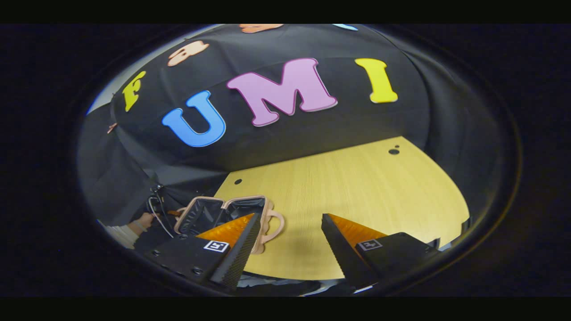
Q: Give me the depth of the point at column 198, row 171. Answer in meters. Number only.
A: 0.723
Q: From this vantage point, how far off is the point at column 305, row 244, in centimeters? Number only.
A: 36.3
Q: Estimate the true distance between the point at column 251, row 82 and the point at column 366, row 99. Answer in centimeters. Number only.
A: 50.2
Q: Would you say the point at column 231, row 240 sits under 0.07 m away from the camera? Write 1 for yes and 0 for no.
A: 0
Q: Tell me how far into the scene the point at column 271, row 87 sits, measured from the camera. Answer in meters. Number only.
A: 0.431
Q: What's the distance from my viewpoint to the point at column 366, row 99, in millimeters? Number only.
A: 429
